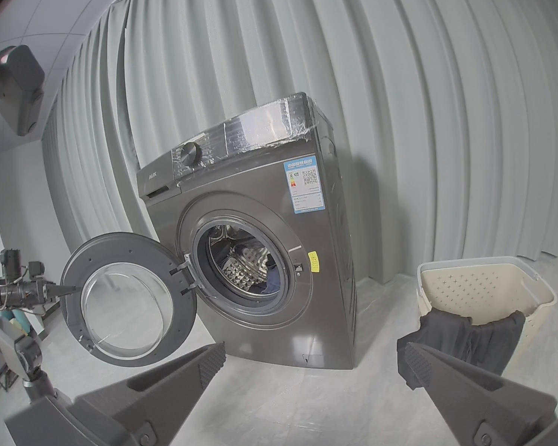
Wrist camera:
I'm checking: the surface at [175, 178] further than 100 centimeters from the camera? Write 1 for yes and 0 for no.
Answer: 0
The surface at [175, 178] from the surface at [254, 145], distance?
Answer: Around 25.4 centimeters.
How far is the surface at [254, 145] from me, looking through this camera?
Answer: It's about 39.3 centimeters away.
